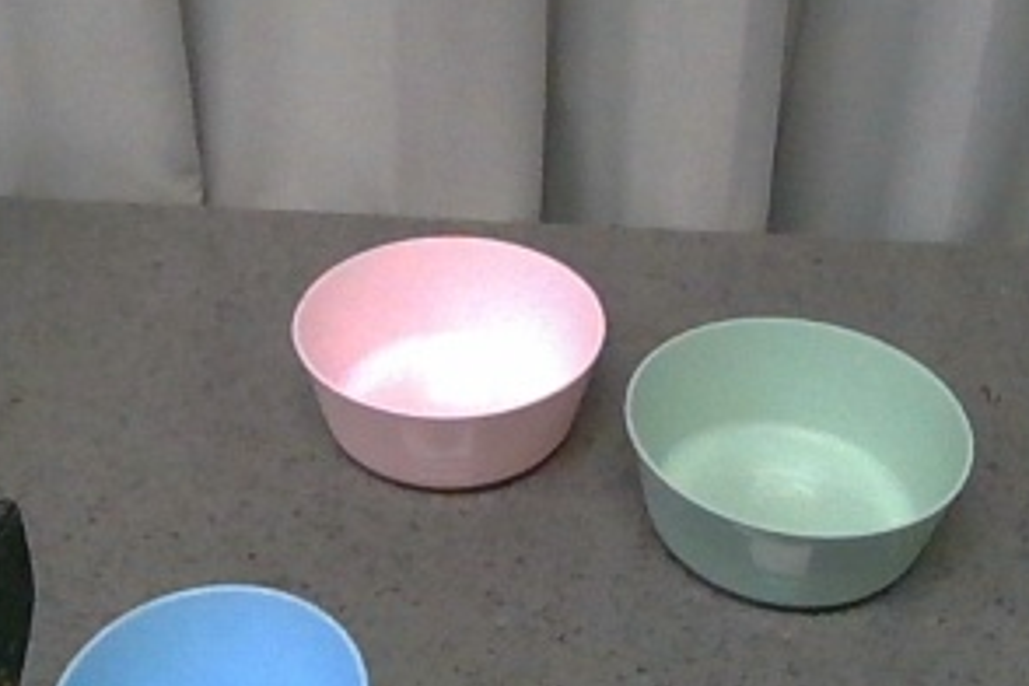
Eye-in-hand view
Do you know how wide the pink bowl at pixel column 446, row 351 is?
113 mm

